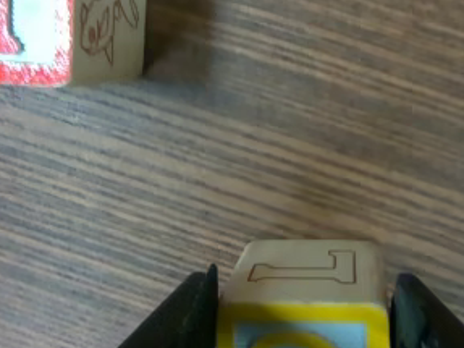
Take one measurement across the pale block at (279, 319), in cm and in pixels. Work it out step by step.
Physical size ≈ 2.7 cm
Endpoints: (219, 319), (387, 319)
Size in pixels = 387 - 219 = 168 px
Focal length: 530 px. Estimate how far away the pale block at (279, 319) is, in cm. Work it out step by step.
Distance from the camera = focal length · physical size / size in pixels = 530 · 2.7 / 168 = 8.5 cm
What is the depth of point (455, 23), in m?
0.110
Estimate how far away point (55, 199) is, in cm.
12.2
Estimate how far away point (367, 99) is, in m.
0.113
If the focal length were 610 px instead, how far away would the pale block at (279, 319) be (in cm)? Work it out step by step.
Distance from the camera = focal length · physical size / size in pixels = 610 · 2.7 / 168 = 9.8 cm
